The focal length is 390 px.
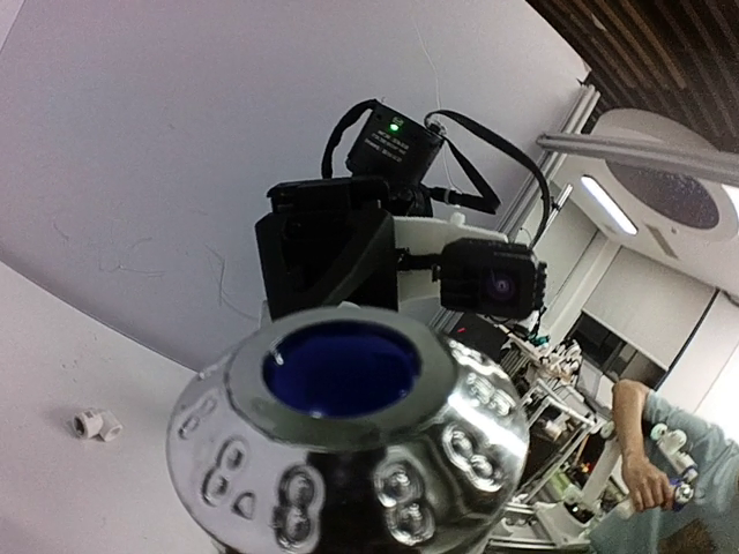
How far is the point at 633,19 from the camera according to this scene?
1.46 metres

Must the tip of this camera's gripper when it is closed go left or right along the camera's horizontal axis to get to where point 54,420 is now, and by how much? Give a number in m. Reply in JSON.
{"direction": "left", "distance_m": 0.412}

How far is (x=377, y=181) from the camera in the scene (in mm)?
198

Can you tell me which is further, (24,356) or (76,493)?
(24,356)

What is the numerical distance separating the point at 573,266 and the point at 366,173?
5564mm

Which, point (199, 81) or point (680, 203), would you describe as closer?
point (199, 81)

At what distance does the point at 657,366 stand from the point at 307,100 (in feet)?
16.85

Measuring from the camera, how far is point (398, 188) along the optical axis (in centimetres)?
25.8

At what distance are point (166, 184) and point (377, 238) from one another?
571 millimetres

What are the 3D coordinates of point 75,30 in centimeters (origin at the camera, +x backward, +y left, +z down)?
(-47.9, 50.3, -42.4)

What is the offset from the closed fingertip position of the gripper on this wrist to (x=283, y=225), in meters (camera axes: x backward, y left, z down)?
(-0.090, 0.036, -0.073)

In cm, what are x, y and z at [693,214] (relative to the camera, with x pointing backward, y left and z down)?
(-234.7, -268.2, -44.8)

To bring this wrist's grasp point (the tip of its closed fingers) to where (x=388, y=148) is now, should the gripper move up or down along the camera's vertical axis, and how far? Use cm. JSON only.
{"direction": "up", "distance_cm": 13.2}

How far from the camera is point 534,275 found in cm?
17.5

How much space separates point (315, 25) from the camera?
56.6 centimetres

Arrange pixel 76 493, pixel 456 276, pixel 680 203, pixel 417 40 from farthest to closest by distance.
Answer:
pixel 680 203, pixel 417 40, pixel 76 493, pixel 456 276

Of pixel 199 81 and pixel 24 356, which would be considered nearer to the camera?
pixel 24 356

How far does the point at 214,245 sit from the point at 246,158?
0.16 metres

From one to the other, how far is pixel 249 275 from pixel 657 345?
5.01 m

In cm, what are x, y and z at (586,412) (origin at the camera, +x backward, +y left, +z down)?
(-204.2, -139.7, 88.1)

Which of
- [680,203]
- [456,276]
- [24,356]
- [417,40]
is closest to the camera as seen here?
[456,276]

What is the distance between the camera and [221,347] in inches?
28.39

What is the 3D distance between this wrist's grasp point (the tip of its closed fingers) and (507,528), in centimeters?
86.9

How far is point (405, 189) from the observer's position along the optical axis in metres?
0.26

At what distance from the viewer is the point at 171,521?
0.39 m

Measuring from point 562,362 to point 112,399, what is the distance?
2.67 metres

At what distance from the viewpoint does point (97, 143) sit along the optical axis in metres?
0.56
